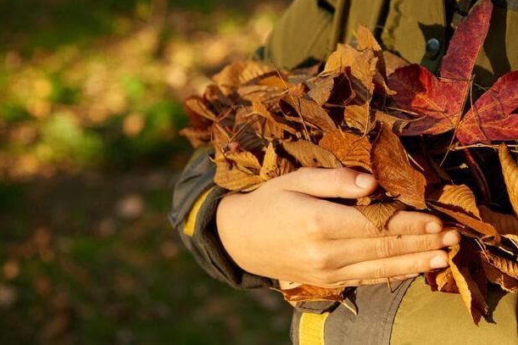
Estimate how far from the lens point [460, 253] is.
About 28.1 inches
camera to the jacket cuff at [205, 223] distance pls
About 31.9 inches
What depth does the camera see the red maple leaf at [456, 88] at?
About 28.8 inches
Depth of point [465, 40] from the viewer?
About 29.6 inches
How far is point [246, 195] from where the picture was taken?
About 31.1 inches
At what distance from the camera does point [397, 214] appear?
About 28.0 inches
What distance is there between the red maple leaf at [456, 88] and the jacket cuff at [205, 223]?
About 7.9 inches
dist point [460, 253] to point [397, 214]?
About 1.7 inches
